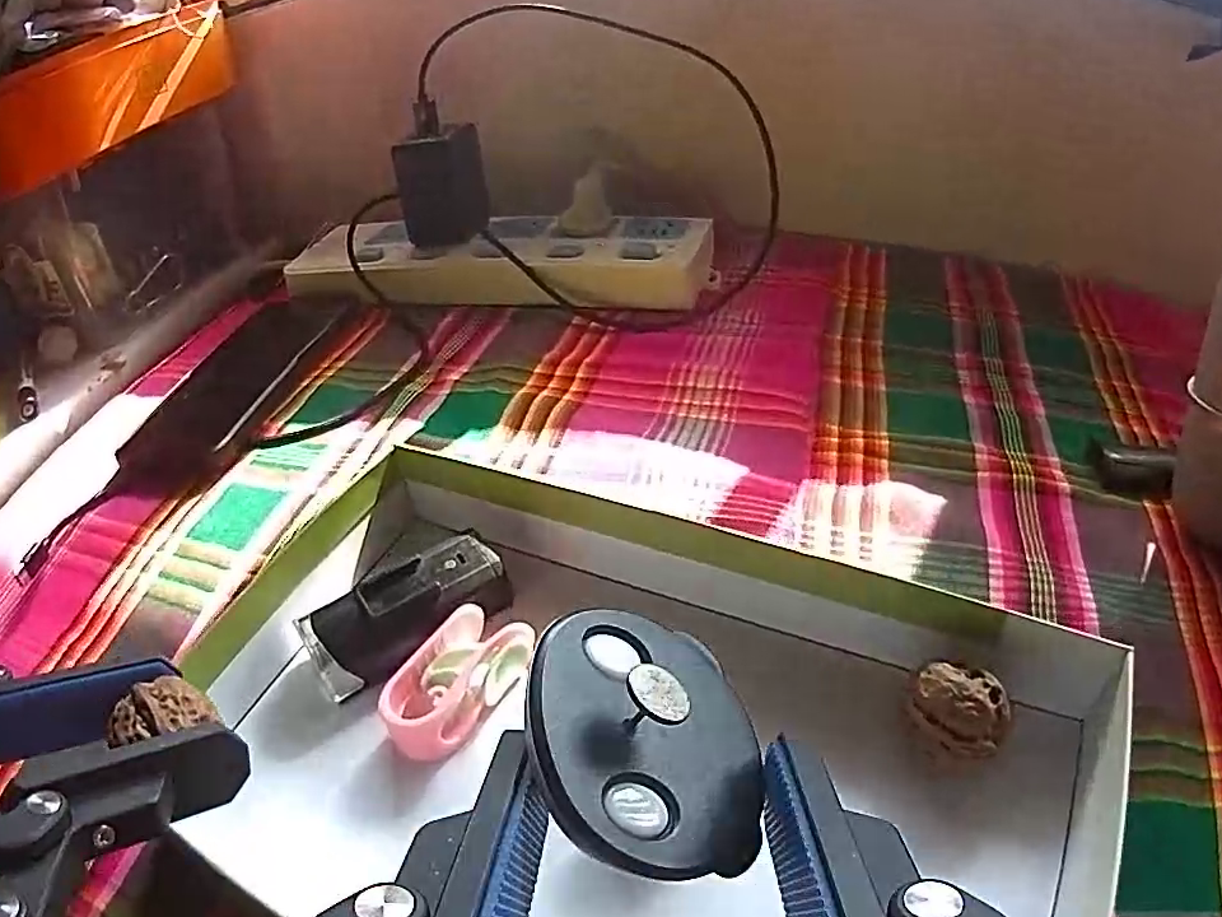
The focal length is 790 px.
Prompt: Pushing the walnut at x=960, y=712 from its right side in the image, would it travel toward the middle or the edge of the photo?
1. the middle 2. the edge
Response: 1

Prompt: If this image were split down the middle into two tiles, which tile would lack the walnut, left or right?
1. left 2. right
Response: 1

